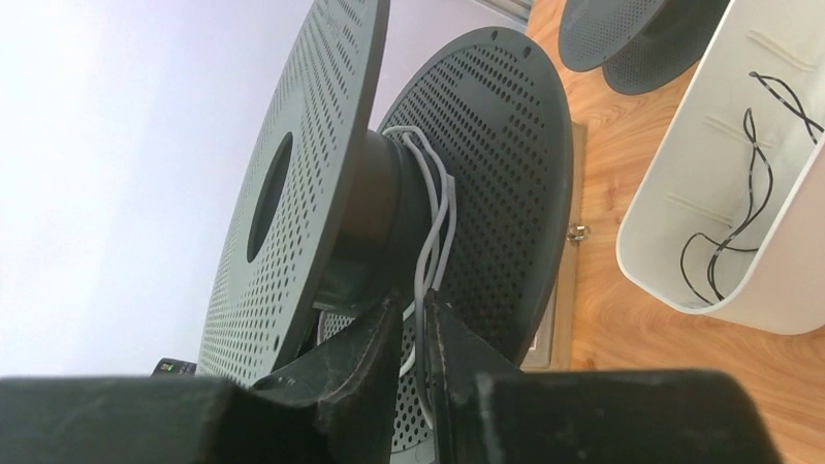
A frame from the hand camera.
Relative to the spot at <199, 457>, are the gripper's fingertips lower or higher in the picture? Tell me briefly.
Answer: The gripper's fingertips are higher in the picture.
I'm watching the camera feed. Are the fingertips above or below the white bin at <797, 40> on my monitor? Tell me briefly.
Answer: The fingertips appear below the white bin at <797, 40> in the image.
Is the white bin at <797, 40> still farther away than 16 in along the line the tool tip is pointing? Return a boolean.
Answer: False
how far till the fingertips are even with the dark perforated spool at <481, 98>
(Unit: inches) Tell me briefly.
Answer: 2.3 in more.
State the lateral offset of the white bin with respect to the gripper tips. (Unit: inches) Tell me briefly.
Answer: I'd say 9.4 in to the right.
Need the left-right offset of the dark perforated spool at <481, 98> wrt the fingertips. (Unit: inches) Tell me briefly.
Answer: 0.9 in to the right.
